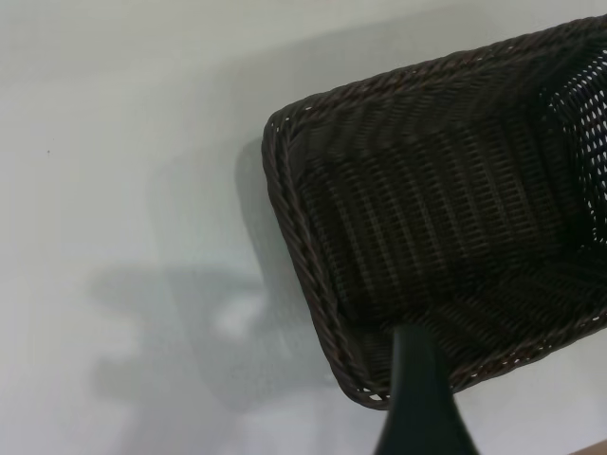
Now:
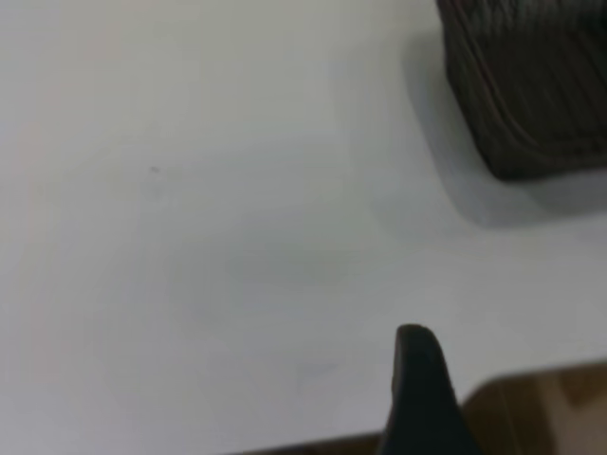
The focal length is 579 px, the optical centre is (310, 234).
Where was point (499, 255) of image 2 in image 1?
[342, 421]
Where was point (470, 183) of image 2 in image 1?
[314, 337]
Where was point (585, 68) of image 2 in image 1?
[433, 185]
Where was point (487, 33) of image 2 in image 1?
[329, 152]
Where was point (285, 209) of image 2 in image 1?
[106, 402]
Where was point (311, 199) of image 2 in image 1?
[136, 383]
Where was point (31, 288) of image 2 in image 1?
out of view
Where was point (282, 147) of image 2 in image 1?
[93, 317]
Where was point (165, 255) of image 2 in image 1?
out of view
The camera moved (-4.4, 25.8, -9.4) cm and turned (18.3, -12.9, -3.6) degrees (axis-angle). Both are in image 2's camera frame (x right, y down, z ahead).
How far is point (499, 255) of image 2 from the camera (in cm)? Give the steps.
Same point in image 1: (342, 421)
Lens distortion: small
Corrected for the turn = (342, 421) rotated by (-18.3, 12.9, 3.6) degrees = (475, 679)
Parallax in y = 679 - 255 = 424 px
Pixels from centre = 679 - 234 = 445 px
Depth = (focal length * move down - pixels from centre * move ahead) / parallax = (579 * 25.8 - 445 * (-9.4)) / 424 = (14938.2 - (-4183)) / 424 = 19121.2 / 424 = 45.1 cm
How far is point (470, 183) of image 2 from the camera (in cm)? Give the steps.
Same point in image 1: (314, 337)
Lens distortion: small
Corrected for the turn = (314, 337) rotated by (-18.3, 12.9, 3.6) degrees = (443, 558)
Parallax in y = 558 - 183 = 375 px
Pixels from centre = 558 - 234 = 324 px
Depth = (focal length * move down - pixels from centre * move ahead) / parallax = (579 * 25.8 - 324 * (-9.4)) / 375 = (14938.2 - (-3045.6)) / 375 = 17983.8 / 375 = 48.0 cm
